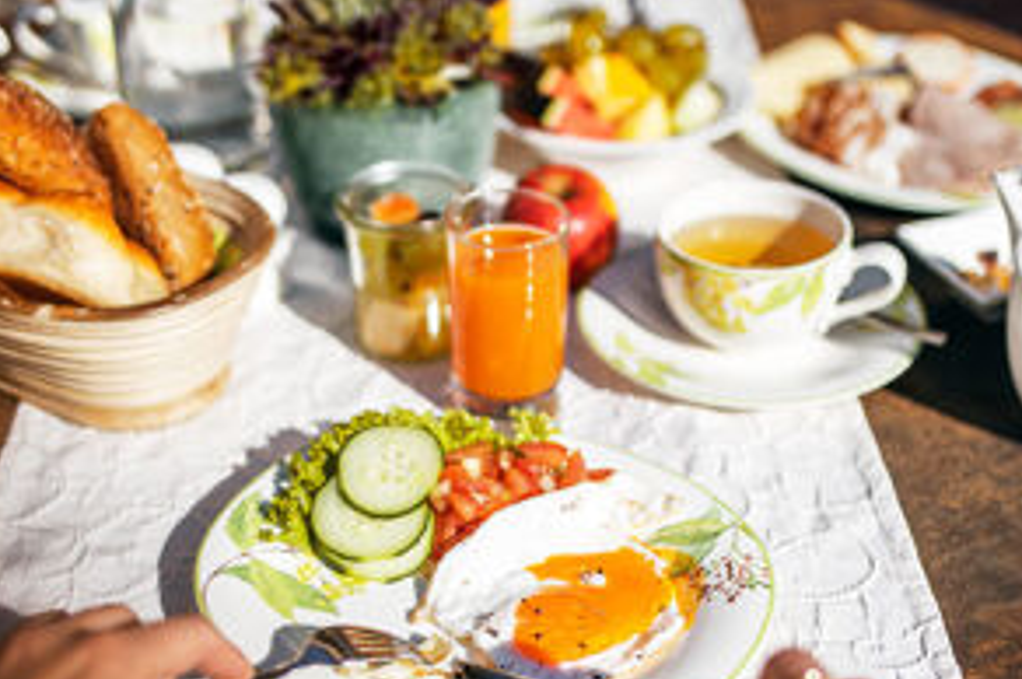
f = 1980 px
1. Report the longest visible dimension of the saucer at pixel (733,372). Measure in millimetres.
173
